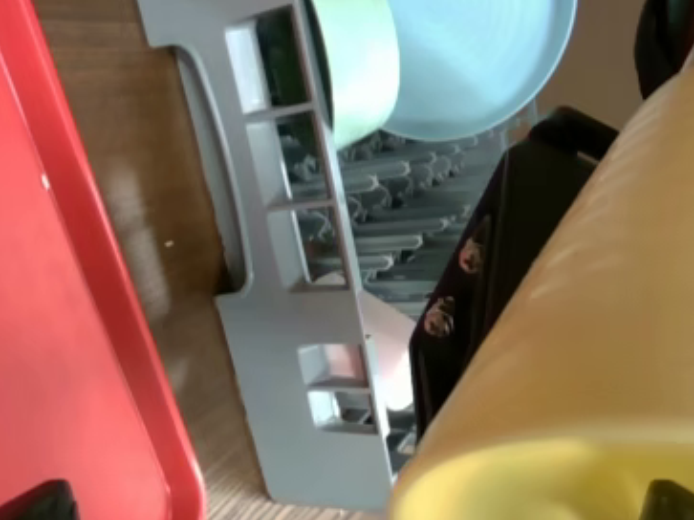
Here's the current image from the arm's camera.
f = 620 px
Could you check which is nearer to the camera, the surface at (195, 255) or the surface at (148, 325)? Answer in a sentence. Between the surface at (195, 255) and the surface at (148, 325), the one that comes first in depth is the surface at (148, 325).
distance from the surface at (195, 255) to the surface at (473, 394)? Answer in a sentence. The real-world distance between the surface at (195, 255) and the surface at (473, 394) is approximately 12.7 in.
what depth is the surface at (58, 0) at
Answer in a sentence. In this image, the depth of the surface at (58, 0) is roughly 12.4 in.
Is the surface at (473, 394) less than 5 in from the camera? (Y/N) Y
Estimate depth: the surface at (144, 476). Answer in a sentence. The surface at (144, 476) appears at a camera distance of 13.3 in.
